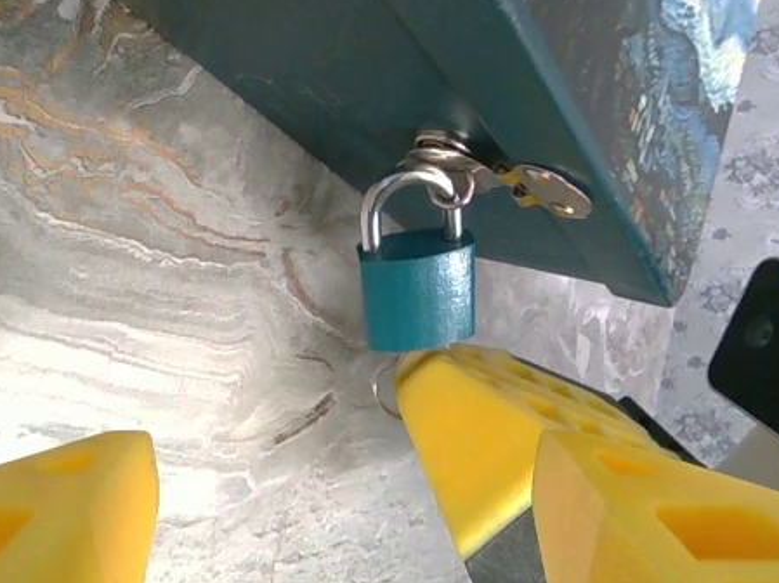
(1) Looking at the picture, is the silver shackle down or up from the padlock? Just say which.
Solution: up
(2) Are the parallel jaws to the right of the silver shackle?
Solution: no
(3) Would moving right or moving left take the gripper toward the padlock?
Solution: right
